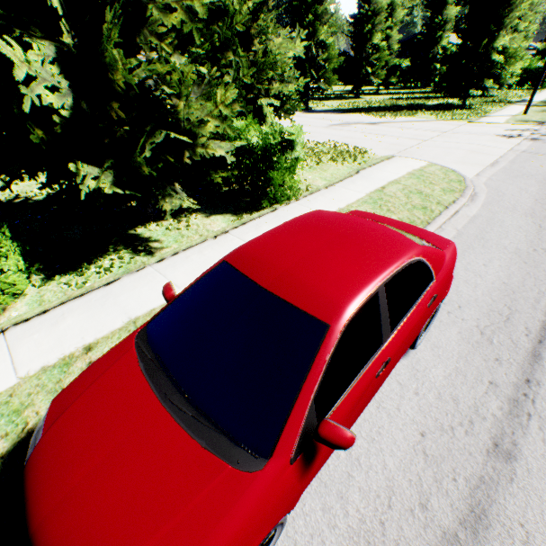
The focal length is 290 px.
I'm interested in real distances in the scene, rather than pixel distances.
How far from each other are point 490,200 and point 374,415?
747 centimetres

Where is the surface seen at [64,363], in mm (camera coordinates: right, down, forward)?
(-2601, 1131, 3552)

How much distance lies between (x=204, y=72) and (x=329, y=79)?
67.6ft

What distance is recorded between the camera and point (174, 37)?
17.1 ft

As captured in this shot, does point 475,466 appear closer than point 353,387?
No

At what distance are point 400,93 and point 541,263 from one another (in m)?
36.8

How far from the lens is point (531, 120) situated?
16639 millimetres

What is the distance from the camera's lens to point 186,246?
5852mm

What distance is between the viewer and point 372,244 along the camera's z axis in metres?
2.82

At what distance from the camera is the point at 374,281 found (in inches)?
94.4

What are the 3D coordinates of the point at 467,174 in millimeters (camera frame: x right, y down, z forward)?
(6279, -3173, 9391)

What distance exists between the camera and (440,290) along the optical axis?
3.25 metres

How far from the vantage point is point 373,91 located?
119 feet

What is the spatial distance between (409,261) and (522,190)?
825cm

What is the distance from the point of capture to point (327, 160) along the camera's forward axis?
36.0ft

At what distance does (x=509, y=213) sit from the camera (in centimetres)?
711

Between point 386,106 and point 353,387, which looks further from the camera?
point 386,106

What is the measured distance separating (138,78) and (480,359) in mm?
6308

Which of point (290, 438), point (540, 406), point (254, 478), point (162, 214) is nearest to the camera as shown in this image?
point (254, 478)

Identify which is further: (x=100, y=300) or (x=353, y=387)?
(x=100, y=300)

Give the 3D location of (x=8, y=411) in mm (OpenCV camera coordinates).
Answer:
(-2848, 1491, 3063)

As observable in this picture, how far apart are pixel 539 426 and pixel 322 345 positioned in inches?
109

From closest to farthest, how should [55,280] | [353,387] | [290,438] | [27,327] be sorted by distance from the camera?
[290,438] → [353,387] → [27,327] → [55,280]
